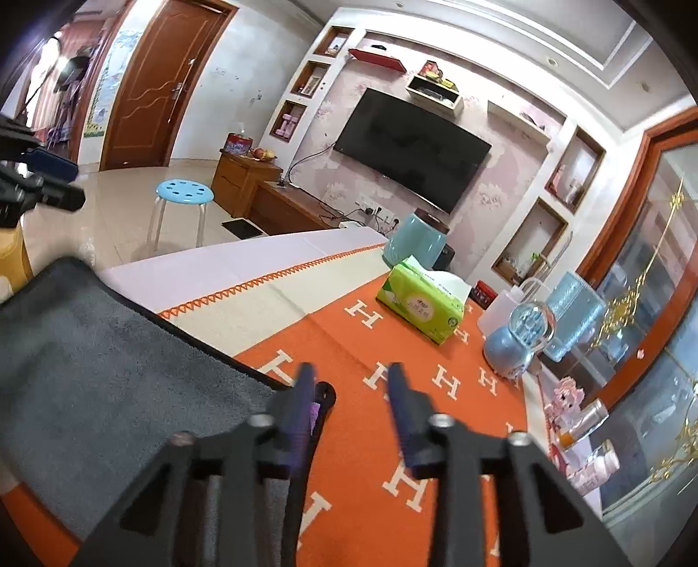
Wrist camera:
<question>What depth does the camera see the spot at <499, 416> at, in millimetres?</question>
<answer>Roughly 336 millimetres from the viewpoint.</answer>
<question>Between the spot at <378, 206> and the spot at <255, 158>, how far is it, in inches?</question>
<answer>Around 46.5 inches.</answer>
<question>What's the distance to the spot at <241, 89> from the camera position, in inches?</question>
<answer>The camera is 95.2 inches from the spot at <241, 89>.</answer>
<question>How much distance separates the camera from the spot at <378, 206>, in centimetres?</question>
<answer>The spot at <378, 206> sits about 206.8 centimetres away.</answer>
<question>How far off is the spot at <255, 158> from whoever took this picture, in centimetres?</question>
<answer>I'd estimate 202.6 centimetres.</answer>
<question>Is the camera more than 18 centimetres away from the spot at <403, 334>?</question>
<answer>yes</answer>
